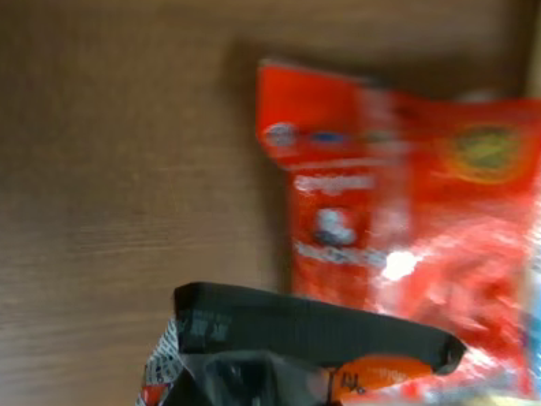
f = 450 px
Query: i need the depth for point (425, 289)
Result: About 17.9 cm.
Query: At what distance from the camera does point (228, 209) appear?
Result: About 20.0 cm.
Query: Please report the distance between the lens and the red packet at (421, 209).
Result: About 16.6 cm.
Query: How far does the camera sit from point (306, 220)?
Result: About 16.9 cm.
